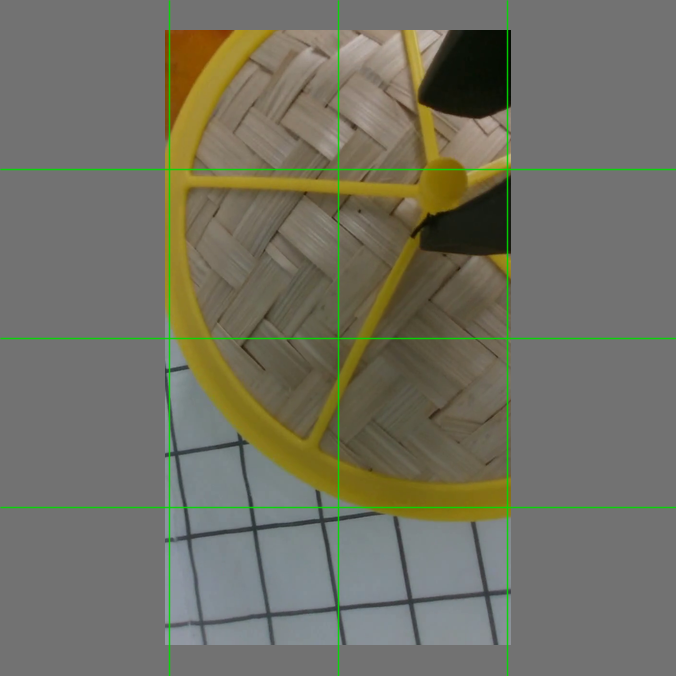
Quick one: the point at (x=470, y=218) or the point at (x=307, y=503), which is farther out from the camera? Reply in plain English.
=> The point at (x=307, y=503) is the more distant one.
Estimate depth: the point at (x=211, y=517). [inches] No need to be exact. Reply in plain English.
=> I'd estimate 10 inches.
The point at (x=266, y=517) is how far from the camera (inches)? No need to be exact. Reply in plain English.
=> Depth: 10 inches.
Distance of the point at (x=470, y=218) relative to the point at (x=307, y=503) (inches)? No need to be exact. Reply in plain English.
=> About 8 inches apart.
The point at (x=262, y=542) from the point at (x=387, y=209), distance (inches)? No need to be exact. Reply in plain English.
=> I get 8 inches.
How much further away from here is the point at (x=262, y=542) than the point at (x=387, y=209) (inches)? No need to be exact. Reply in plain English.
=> 4 inches more distance.
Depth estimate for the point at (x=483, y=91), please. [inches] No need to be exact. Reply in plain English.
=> Looks like 4 inches.
